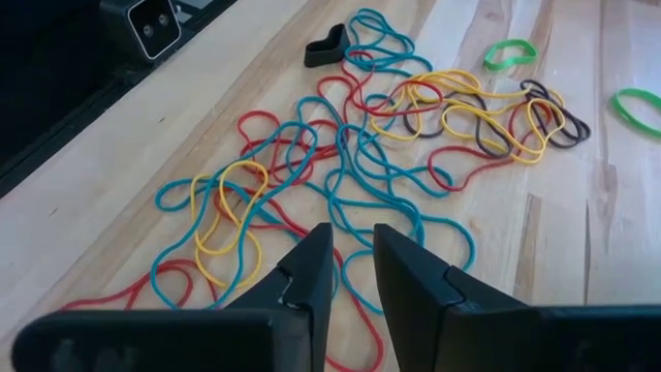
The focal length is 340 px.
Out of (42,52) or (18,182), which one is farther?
(42,52)

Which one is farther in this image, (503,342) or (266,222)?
(266,222)

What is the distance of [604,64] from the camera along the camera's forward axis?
1.135 feet

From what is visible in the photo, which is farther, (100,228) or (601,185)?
(601,185)

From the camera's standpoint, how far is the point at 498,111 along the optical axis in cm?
29.2

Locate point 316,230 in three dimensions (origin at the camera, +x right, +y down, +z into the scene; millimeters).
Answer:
(-4, 14, 98)

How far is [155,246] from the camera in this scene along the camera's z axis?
20.4 cm

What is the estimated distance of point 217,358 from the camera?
0.034 meters

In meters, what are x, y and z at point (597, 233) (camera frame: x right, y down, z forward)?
(0.191, 0.035, 0.237)

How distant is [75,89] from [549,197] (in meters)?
0.565

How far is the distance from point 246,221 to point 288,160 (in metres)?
0.054

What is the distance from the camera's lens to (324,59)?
0.981 ft

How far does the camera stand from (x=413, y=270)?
7.5 cm

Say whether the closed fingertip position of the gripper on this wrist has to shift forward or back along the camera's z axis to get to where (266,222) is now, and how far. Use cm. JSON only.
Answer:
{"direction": "forward", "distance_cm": 10.9}

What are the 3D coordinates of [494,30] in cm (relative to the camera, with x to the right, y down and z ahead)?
(17.9, -16.6, 36.2)

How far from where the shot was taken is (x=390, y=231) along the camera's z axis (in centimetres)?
9.9

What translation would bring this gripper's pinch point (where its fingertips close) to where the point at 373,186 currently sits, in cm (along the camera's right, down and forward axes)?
(2.1, -1.7, 12.9)

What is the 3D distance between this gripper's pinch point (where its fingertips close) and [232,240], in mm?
124

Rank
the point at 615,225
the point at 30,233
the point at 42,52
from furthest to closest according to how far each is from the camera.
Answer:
the point at 42,52 > the point at 615,225 > the point at 30,233

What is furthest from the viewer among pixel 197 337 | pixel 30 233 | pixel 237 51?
pixel 237 51

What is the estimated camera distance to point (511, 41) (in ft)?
1.148

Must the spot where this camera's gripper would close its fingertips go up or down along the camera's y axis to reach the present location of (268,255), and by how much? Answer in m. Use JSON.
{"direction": "down", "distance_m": 0.026}

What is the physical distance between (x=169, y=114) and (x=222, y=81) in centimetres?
5.2

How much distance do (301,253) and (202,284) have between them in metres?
0.138

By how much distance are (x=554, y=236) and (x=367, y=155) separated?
14.2 cm

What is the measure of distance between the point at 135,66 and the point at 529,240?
33.0cm

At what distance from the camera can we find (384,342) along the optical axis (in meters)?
0.187
